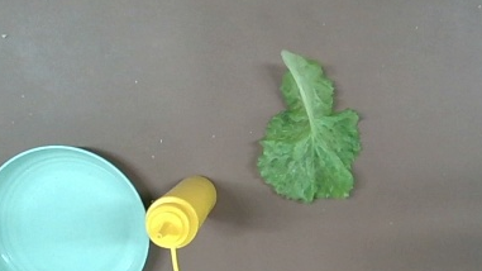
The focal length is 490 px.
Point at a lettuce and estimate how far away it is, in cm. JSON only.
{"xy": [309, 136], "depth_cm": 54.4}
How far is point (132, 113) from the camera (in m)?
0.56
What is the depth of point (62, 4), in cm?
54.2
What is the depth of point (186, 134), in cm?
56.3
